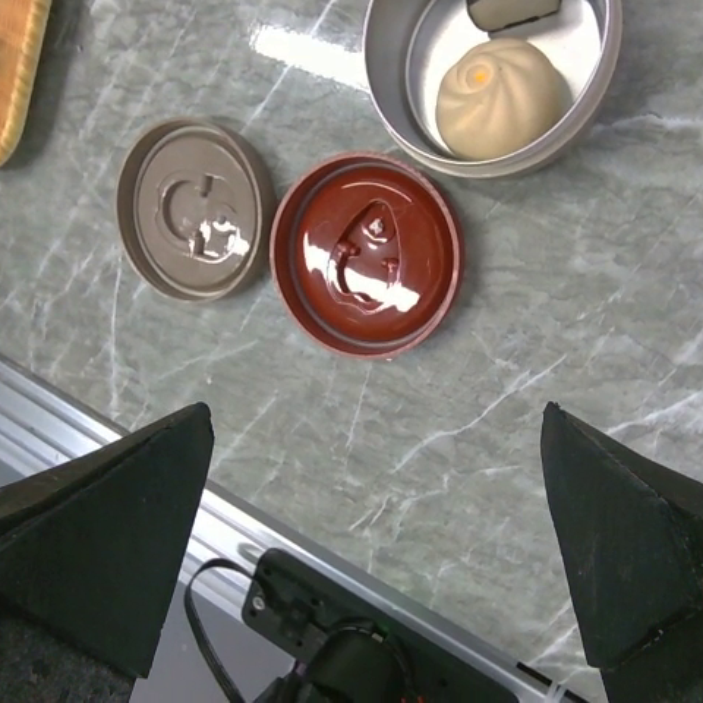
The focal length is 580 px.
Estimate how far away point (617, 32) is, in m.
0.238
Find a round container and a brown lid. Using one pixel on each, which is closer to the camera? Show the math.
Round container: at (413, 40), depth ≈ 30.0 cm
Brown lid: at (368, 245), depth ≈ 34.0 cm
Comparison: 30.0 < 34.0
Closer to the camera: round container
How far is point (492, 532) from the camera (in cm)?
35.2
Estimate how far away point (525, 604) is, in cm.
35.4
